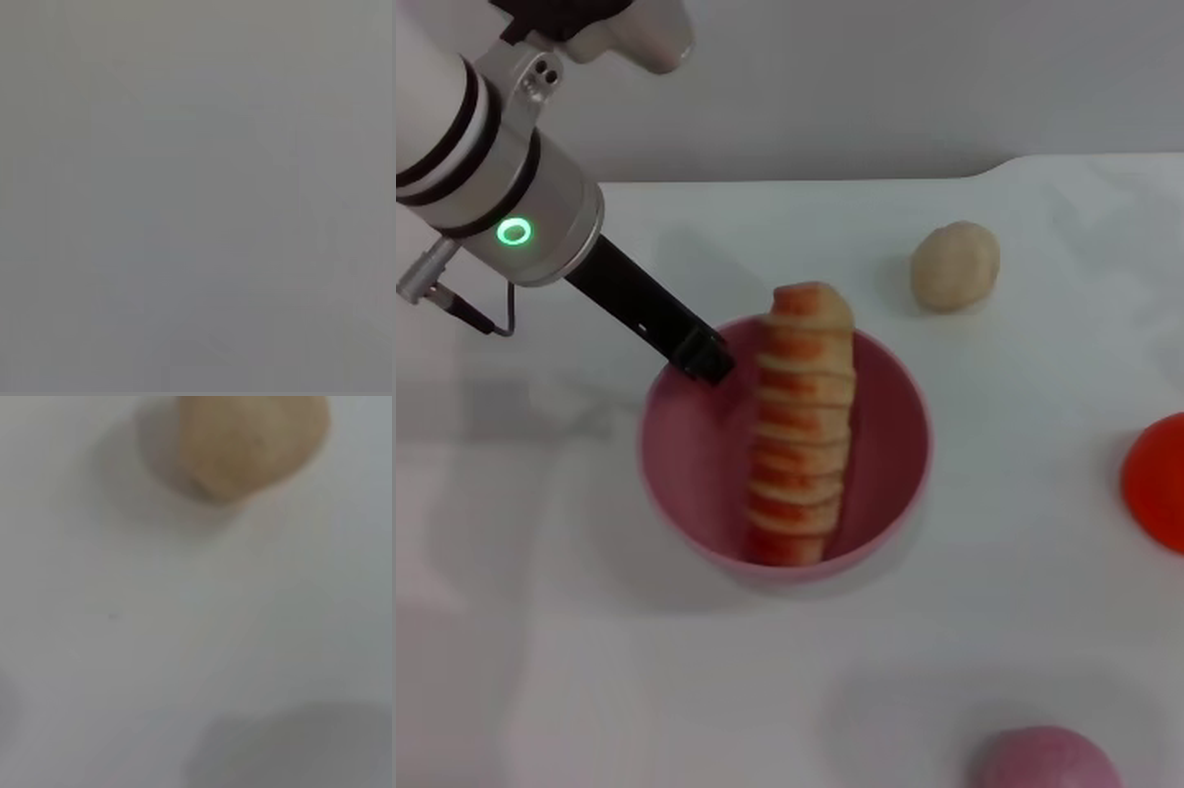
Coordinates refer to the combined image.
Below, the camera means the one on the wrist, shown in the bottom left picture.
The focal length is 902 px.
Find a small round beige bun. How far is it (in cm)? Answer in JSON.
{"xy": [251, 410], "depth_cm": 31.2}
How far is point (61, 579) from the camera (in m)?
0.324
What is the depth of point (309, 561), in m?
0.344
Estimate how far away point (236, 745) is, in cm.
30.6
